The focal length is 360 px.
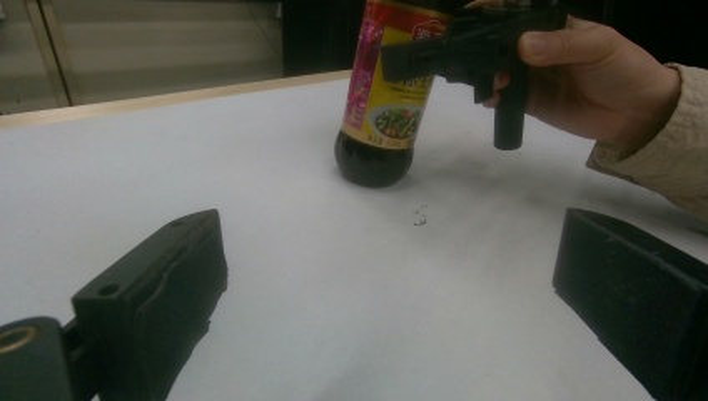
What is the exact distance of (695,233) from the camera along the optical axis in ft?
0.959

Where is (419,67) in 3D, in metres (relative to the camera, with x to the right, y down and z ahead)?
(0.042, -0.085, 0.231)

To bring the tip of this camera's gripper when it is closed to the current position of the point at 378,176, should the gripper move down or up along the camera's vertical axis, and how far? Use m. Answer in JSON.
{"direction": "up", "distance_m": 0.026}

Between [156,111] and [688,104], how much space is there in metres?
0.449

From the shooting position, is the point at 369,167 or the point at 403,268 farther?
the point at 369,167

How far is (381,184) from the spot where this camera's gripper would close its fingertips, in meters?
0.175

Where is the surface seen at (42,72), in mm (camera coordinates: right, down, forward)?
(-1005, -413, 1160)

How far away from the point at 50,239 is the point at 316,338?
0.536 ft

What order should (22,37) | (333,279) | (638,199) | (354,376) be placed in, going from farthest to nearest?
(22,37)
(638,199)
(333,279)
(354,376)

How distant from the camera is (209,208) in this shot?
9.63 inches

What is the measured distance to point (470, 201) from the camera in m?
0.293

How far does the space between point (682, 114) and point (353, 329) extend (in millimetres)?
259

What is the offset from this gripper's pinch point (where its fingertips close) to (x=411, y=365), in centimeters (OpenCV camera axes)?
(1.6, 6.7, 5.0)

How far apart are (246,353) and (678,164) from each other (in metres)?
0.310

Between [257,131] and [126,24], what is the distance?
1298 millimetres

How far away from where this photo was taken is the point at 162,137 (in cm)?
32.3

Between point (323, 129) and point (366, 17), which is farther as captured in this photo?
point (323, 129)

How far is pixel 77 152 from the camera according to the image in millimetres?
287

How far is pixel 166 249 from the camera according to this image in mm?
69

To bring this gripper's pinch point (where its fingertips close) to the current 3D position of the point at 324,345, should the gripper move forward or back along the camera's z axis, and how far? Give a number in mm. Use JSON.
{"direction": "forward", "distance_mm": 53}

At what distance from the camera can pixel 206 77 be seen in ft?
5.263

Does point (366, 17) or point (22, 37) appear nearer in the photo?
point (366, 17)

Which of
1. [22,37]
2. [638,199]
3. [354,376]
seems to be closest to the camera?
[354,376]

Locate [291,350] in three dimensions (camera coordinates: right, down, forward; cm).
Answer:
(-2.8, 6.7, 16.3)

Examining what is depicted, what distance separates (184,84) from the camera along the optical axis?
60.51 inches

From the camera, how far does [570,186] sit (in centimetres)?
33.8

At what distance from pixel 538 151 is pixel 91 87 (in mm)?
1483
